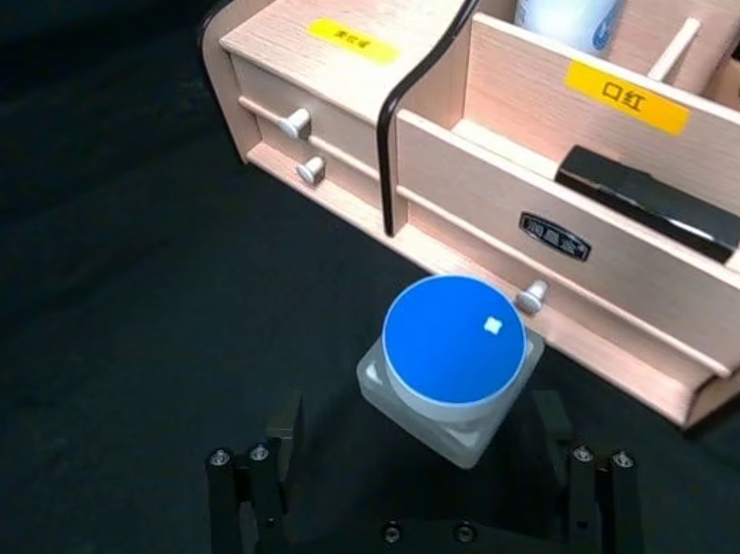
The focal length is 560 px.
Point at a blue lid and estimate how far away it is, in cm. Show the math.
Pixel: (455, 338)
Opposite edges: (382, 340), (525, 340)
Size in pixels = 525 − 382 = 143 px
True size ≈ 5.3 cm
Depth = focal length × true size ÷ size in pixels = 560 × 5.3 ÷ 143 = 20.8 cm
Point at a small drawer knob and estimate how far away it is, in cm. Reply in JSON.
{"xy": [312, 170], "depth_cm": 30.3}
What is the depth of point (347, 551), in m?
0.102
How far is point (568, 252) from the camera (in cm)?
22.1
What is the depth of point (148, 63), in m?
0.400
